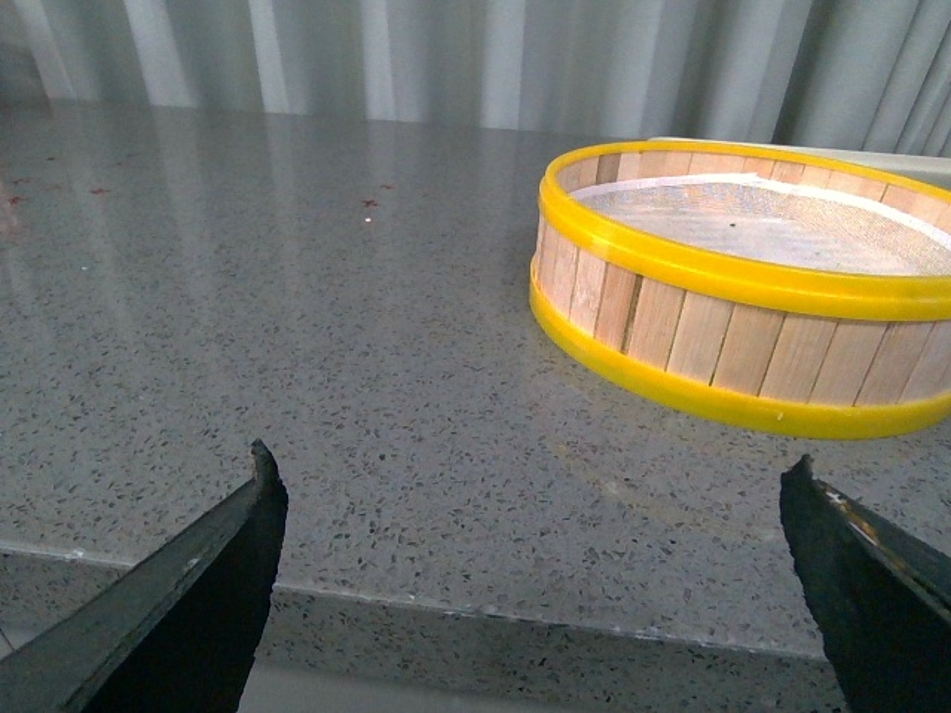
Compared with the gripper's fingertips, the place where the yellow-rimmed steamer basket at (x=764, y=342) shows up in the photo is higher.
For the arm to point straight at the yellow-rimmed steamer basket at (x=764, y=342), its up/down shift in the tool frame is 3.1cm down.
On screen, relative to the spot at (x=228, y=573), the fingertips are higher.
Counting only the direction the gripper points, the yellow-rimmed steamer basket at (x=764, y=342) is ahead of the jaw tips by 11.4cm.
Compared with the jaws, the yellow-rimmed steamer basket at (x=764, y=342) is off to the right.
